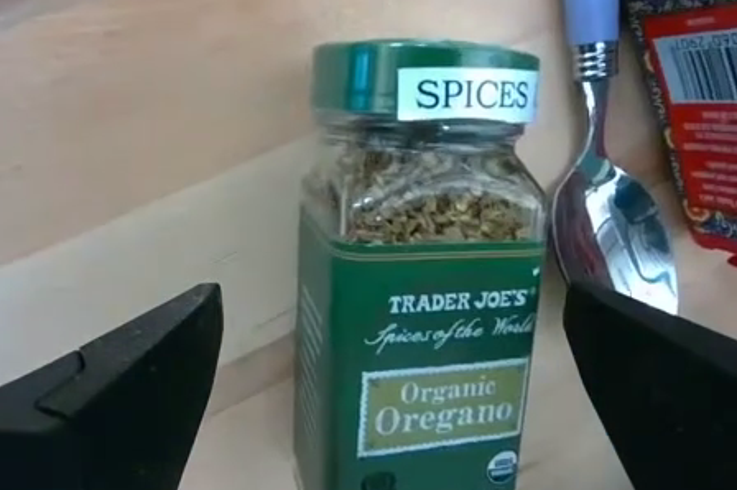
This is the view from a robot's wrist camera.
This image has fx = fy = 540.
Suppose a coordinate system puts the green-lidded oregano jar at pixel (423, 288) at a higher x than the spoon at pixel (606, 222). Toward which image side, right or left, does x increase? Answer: left
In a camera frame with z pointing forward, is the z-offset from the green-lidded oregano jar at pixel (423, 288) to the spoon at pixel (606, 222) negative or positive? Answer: positive
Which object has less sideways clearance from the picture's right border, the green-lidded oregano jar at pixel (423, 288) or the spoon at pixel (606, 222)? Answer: the spoon
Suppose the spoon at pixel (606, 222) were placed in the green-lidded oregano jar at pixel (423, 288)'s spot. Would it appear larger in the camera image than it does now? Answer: yes
